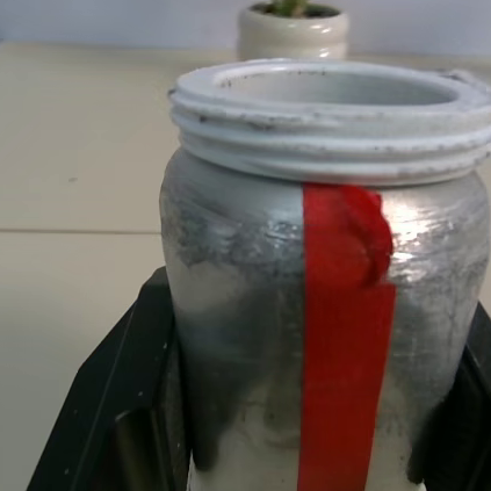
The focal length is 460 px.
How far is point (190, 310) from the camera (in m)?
0.06
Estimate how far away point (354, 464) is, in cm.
6.3
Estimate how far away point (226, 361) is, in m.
0.06
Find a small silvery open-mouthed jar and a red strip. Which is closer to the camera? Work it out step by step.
Small silvery open-mouthed jar: pixel (267, 36), depth: about 41.0 cm
Red strip: pixel (349, 300), depth: about 5.5 cm
Depths: 5.5 < 41.0
Answer: red strip
